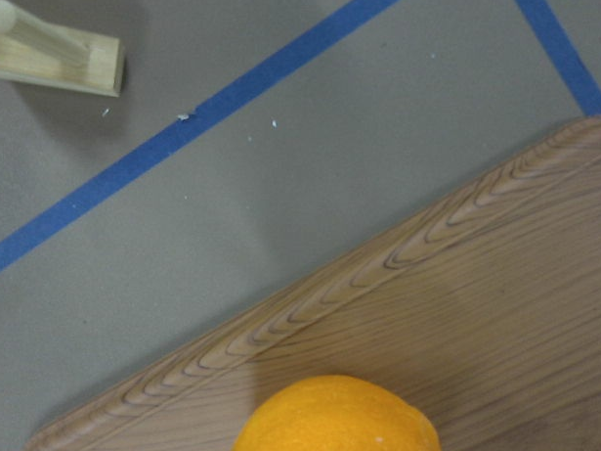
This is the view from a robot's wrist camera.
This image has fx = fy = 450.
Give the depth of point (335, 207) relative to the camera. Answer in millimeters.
roughly 193 millimeters
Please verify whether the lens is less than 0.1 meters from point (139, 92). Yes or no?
no
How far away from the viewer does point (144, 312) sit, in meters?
roughly 0.197 meters
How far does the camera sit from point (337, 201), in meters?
roughly 0.192 meters
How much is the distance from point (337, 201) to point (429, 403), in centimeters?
roughly 8.9 centimeters
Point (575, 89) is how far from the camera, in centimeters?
roughly 18.5 centimeters
